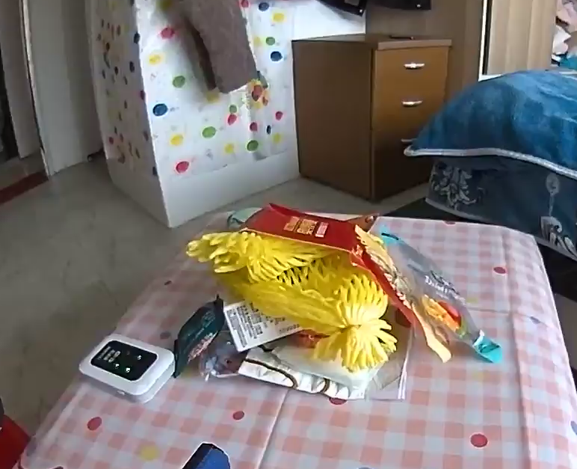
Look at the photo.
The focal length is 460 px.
Estimate how far from the lens point (392, 205) is.
5.4 feet.
How far off is point (386, 28) from point (70, 76)?
6.9 feet.
Find the depth of point (362, 37).
5.4 feet.
Which one is closer up, point (386, 28) or point (280, 437)?
Point (280, 437).
Point (70, 76) vs point (125, 76): is the first one nearer the camera? Return a boolean.
False
the depth at point (67, 201)?
7.5 feet.
Let me check the distance from point (67, 201) to point (392, 205).
5.6 feet.
